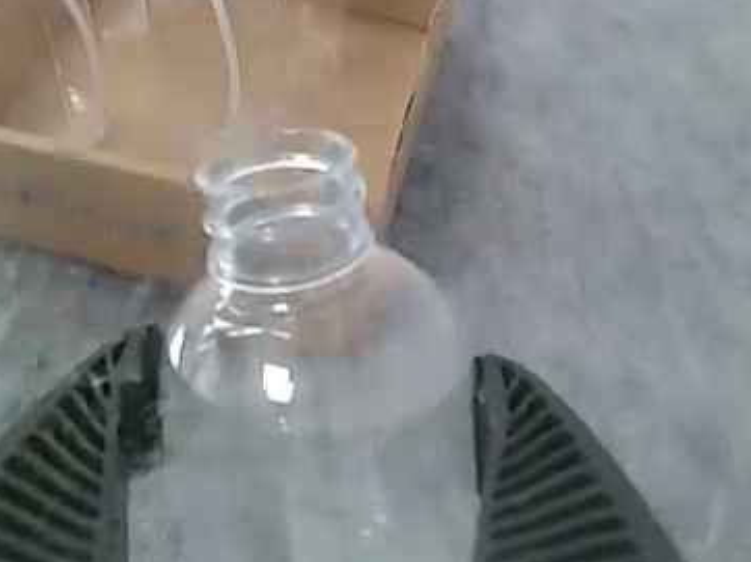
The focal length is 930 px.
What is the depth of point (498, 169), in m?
0.326
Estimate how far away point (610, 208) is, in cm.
31.6
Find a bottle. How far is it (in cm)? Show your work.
Location: (312, 480)
Edges: (162, 404), (469, 410)
Apparent size = √((469 − 162)² + (410 − 404)²) = 307 px
True size ≈ 4.1 cm
Depth = focal length × true size ÷ apparent size = 930 × 4.1 ÷ 307 = 12.4 cm
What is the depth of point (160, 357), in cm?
12.7
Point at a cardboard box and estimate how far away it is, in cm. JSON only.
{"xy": [115, 202], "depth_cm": 26.6}
